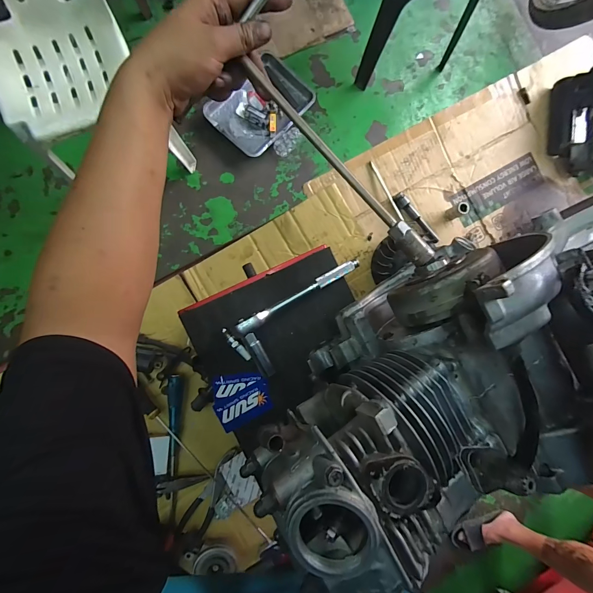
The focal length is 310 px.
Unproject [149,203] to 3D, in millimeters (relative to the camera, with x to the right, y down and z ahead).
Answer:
(-136, -87, 286)

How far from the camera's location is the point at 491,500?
132.9cm

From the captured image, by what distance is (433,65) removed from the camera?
4.469 feet

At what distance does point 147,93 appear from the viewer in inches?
10.71

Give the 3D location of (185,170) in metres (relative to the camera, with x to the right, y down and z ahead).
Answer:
(-0.450, -0.512, 1.254)

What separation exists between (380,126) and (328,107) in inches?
9.45

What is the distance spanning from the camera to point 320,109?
1.335 metres

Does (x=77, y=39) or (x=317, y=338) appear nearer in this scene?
(x=317, y=338)

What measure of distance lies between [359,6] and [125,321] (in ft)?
5.804

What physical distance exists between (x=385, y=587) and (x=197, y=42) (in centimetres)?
44.2

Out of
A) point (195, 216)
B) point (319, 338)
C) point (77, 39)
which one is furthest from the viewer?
point (195, 216)

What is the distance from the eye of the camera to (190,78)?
28.3 centimetres

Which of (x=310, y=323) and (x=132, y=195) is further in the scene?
(x=310, y=323)

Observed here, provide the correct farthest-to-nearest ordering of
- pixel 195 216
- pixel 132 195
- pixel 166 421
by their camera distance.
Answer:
pixel 195 216 > pixel 166 421 > pixel 132 195

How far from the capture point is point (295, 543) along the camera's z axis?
0.194 metres

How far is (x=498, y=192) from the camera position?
24.83 inches

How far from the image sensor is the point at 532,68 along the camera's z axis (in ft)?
2.065

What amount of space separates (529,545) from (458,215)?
4.414 ft

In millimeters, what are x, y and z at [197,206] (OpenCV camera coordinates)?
(-413, -375, 1283)

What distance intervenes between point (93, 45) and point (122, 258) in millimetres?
1052

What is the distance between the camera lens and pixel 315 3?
134.4 centimetres

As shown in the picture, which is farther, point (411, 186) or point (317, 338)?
point (411, 186)

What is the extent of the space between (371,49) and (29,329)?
4.670ft
